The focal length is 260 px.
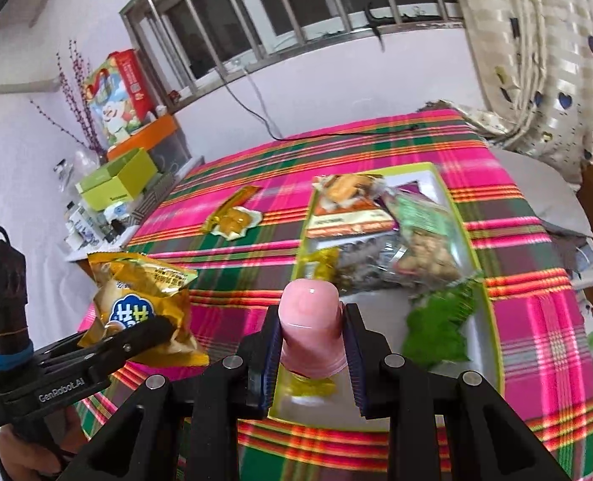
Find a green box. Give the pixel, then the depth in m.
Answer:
(117, 178), 0.573 m

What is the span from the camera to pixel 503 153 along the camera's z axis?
507 millimetres

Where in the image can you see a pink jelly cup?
(309,317)

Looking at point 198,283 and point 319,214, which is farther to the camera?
point 198,283

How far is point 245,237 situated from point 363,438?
0.29 m

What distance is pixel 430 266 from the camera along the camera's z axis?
0.18 meters

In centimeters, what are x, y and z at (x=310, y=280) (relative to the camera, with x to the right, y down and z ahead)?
(0.7, 1.9, 12.0)

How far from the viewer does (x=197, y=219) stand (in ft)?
1.55

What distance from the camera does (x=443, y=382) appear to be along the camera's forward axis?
65mm

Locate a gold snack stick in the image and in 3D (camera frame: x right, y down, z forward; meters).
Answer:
[234, 203], at (-0.103, -0.062, 0.418)

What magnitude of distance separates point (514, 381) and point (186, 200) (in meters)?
0.66

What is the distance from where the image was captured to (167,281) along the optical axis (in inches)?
7.38

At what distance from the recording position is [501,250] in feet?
0.63

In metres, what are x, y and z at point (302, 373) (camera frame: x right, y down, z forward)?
(0.002, 0.067, 0.119)

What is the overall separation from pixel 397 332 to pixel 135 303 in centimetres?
19.7

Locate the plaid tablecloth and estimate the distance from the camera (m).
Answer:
[396, 144], 0.414 m

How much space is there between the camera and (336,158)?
44.5cm

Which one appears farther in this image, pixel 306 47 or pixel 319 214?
pixel 306 47

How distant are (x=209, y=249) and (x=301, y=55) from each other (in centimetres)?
60.8

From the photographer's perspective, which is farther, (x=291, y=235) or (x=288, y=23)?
(x=288, y=23)

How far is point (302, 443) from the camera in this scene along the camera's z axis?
0.15m
